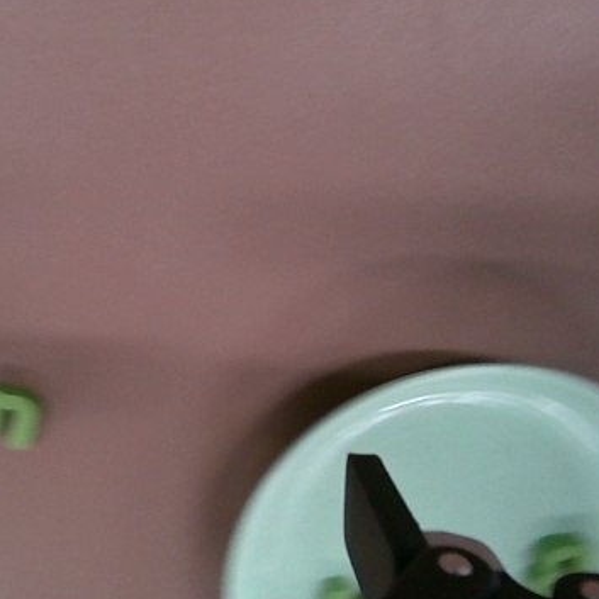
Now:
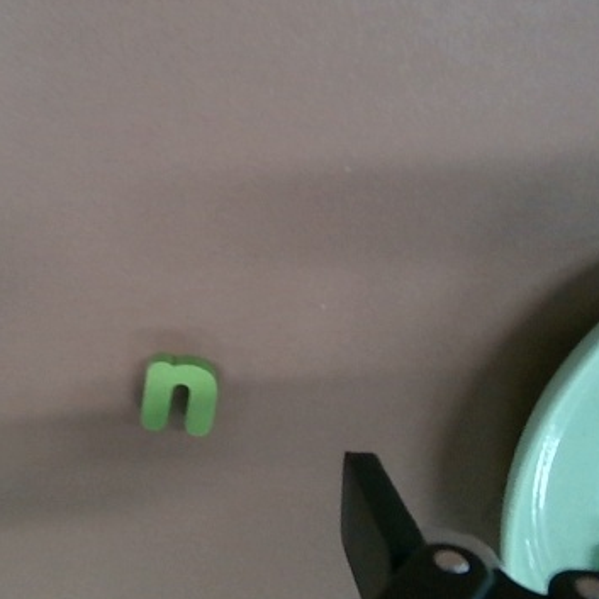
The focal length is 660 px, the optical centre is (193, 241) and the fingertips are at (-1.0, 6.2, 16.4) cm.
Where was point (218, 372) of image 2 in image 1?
[42, 400]
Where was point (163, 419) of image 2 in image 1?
out of view
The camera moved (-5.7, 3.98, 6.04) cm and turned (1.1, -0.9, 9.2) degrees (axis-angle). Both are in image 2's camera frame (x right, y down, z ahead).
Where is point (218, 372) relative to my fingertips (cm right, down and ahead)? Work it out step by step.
Same point in image 1: (42, 400)
Lens distortion: small
Without the rotation = (42, 400) rotated by (-1.1, 0.9, -9.2) degrees = (80, 434)
Parallax in x = 80 − 218 = -138 px
Pixels from centre = 80 − 193 = -113 px
Depth = (focal length × move right − pixels from centre × move ahead) ÷ parallax = (660 × (-5.7) − (-113) × 6.04) ÷ (-138) = (-3762 − (-682.52)) ÷ (-138) = -3079.48 ÷ (-138) = 22.3 cm
Right of the camera = (x − centre x) × depth ÷ focal length = (218 − 193) × 22.3 ÷ 660 = 0.8 cm
Down from the camera = (y − centre y) × depth ÷ focal length = (372 − 241) × 22.3 ÷ 660 = 4.4 cm
From the fingertips = (right, down, depth) − fingertips = (0.8, 4.4, 22.3) − (-1.0, 6.2, 16.4) = (1.8, -1.8, 5.9) cm
Would the fingertips close on that exact spot? no
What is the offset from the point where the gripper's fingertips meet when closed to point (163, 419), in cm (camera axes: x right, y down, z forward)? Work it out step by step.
Same point in image 1: out of view, so can't triangulate
Depth ≈ 21.2 cm
Right of the camera = (x − centre x) × depth ÷ focal length = (163 − 193) × 21.2 ÷ 660 = -1.0 cm
Down from the camera = (y − centre y) × depth ÷ focal length = (419 − 241) × 21.2 ÷ 660 = 5.7 cm
From the fingertips = (right, down, depth) − fingertips = (-1.0, 5.7, 21.2) − (-1.0, 6.2, 16.4) = (0.0, -0.5, 4.8) cm
Would the fingertips close on that exact spot? no
